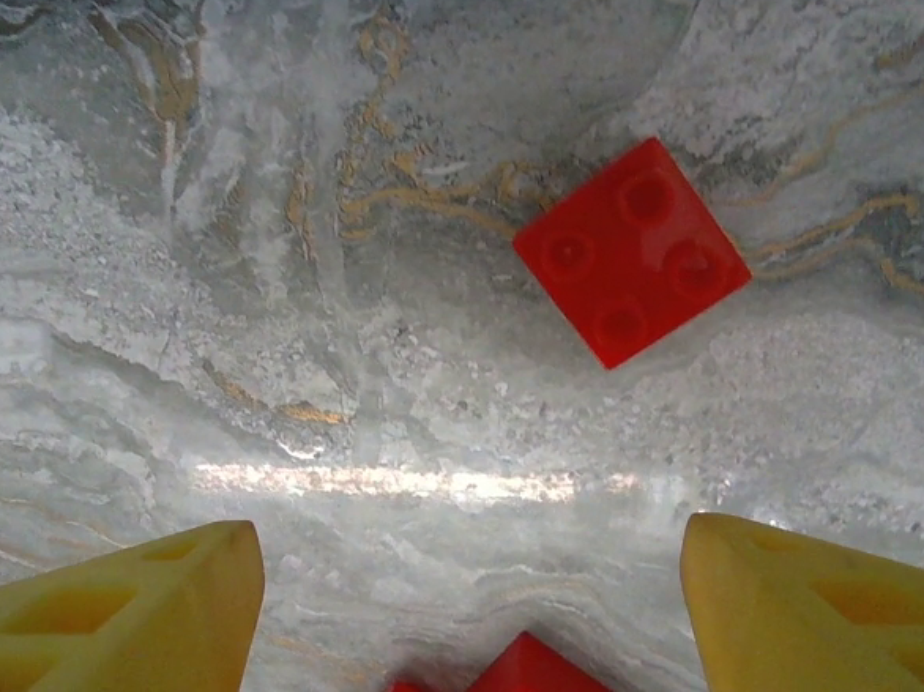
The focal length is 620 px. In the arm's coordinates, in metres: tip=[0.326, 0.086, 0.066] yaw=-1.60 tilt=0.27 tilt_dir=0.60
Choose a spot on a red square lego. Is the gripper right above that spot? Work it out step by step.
Red square lego: pixel (633, 257)
Spot straight below the gripper: (505, 416)
Offset right in the image ≈ 0.025 m
Offset up in the image ≈ 0.041 m
Image right, in the arm's axes = (cos(yaw), sin(yaw)) = (cos(-1.60), sin(-1.60)) = (-0.029, -1.000)
Image up, in the arm's axes = (-sin(yaw), cos(yaw)) = (1.000, -0.029)
Move = offset right × image right + offset up × image up = 0.025 × (-0.029, -1.000) + 0.041 × (1.000, -0.029) = (0.040, -0.026) m
New position = tip + move = (0.326, 0.086) + (0.040, -0.026) = (0.366, 0.060) m
Length of the move = √(0.040² + (-0.026)²) = 0.048 m
Lined up (within 0.02 m)? 0.048 ≥ 0.02, so no
